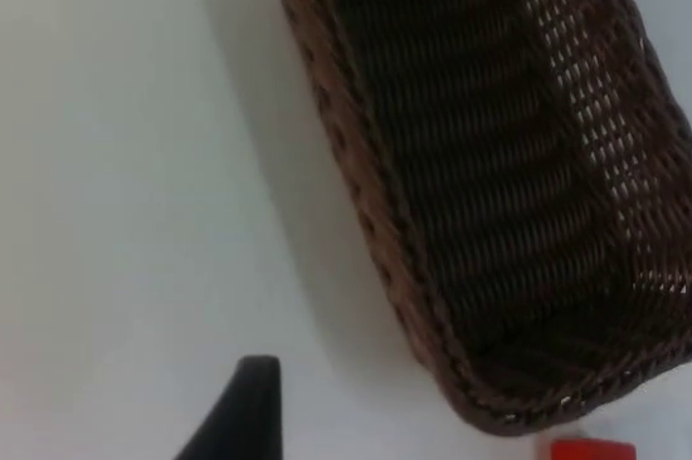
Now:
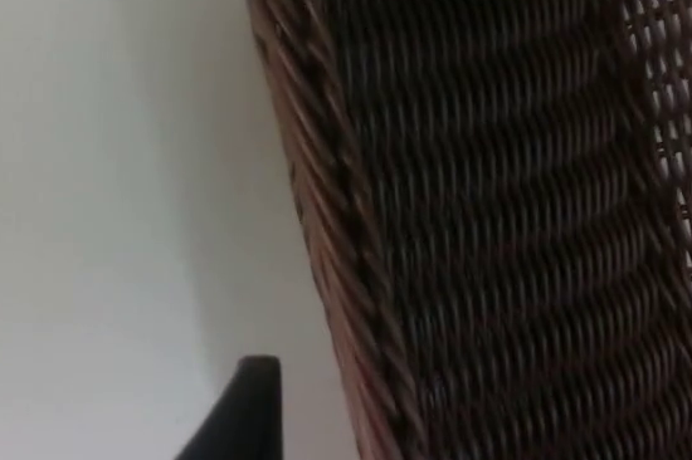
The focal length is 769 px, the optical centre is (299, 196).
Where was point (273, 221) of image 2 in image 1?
[303, 116]
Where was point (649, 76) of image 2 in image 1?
[541, 25]
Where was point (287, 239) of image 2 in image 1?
[313, 126]
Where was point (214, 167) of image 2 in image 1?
[264, 85]
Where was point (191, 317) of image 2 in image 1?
[258, 168]
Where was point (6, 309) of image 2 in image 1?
[152, 158]
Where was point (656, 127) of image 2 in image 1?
[550, 57]
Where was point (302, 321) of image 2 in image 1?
[327, 174]
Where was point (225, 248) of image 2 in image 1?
[275, 130]
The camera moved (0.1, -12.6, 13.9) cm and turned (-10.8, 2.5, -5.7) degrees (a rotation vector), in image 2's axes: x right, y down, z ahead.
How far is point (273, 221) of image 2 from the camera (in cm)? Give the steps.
Same point in image 1: (303, 116)
Lens distortion: small
Corrected for the turn = (303, 116) rotated by (10.8, -2.5, 5.7) degrees = (285, -36)
Shift in y = -36 - 221 = -257 px
Pixels from centre = -36 - 196 = -232 px
Depth = (focal length × move down - pixels from centre × move ahead) / shift = (769 × (-12.6) - (-232) × 13.9) / (-257) = (-9689.4 - (-3224.8)) / (-257) = -6464.6 / (-257) = 25.2 cm
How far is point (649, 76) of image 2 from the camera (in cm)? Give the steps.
Same point in image 1: (541, 25)
Lens distortion: small
Corrected for the turn = (541, 25) rotated by (10.8, -2.5, 5.7) degrees = (542, -107)
Shift in y = -107 - 76 = -183 px
Pixels from centre = -107 - 196 = -303 px
Depth = (focal length × move down - pixels from centre × move ahead) / shift = (769 × (-12.6) - (-303) × 13.9) / (-183) = (-9689.4 - (-4211.7)) / (-183) = -5477.7 / (-183) = 29.9 cm
